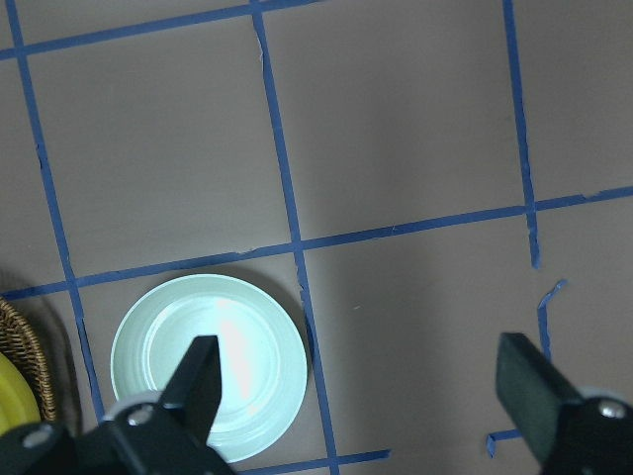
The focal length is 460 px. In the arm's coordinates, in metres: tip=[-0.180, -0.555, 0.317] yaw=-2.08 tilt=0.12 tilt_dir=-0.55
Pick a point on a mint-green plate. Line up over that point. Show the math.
Mint-green plate: at (257, 361)
Going straight down, the gripper lands at: (341, 247)
Offset right in the image ~ -0.090 m
Offset up in the image ~ -0.118 m
Image right, in the arm's axes = (cos(yaw), sin(yaw)) = (cos(-2.08), sin(-2.08)) = (-0.487, -0.873)
Image up, in the arm's axes = (-sin(yaw), cos(yaw)) = (0.873, -0.487)
Move = offset right * image right + offset up * image up = -0.090 * (-0.487, -0.873) + (-0.118) * (0.873, -0.487) = (-0.059, 0.136) m
Target = tip + move = (-0.180, -0.555) + (-0.059, 0.136) = (-0.239, -0.419) m
Distance to move = sqrt((-0.059)**2 + 0.136**2) = 0.148 m
Lined up already (within 0.02 m)? 0.148 >= 0.02, so no
